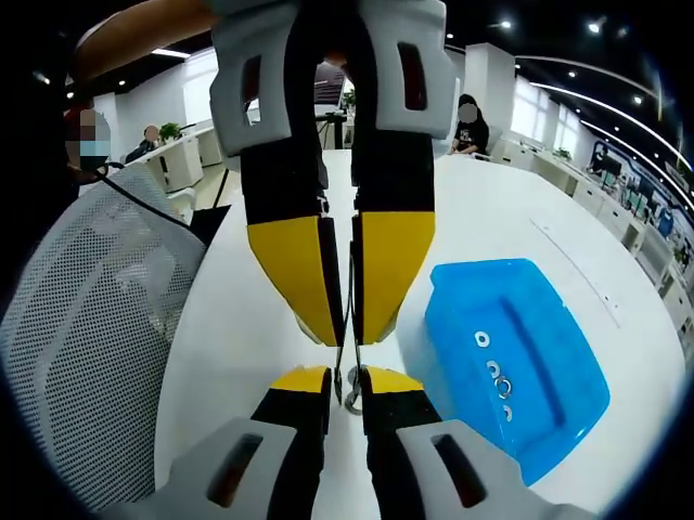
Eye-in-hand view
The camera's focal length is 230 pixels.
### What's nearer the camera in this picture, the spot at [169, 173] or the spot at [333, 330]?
spot at [333, 330]

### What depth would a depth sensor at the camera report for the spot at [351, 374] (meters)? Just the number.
0.15

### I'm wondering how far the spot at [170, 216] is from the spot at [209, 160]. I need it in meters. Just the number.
4.12

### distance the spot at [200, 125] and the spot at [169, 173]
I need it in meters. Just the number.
1.49

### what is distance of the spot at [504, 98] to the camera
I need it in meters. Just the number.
2.64

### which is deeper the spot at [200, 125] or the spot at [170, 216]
spot at [200, 125]

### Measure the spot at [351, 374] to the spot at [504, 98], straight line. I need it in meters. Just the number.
4.97

